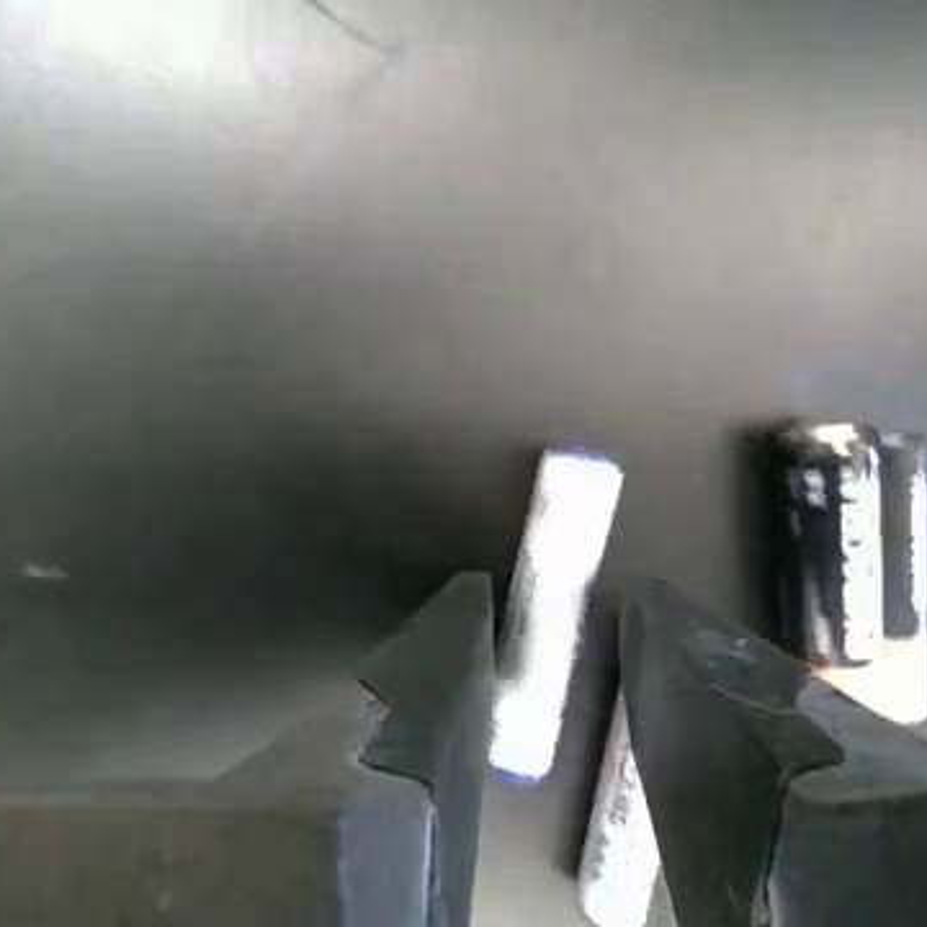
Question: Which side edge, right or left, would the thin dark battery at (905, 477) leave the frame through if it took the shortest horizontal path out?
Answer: Right.

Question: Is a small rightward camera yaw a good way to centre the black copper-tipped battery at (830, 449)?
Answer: Yes.

